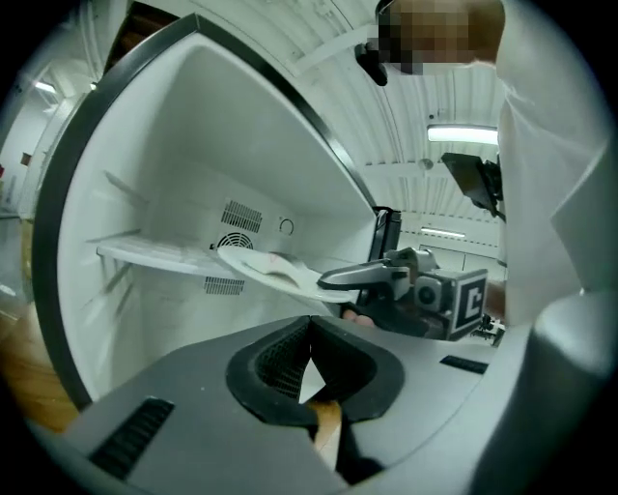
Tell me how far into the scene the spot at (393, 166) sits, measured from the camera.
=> 3860 mm
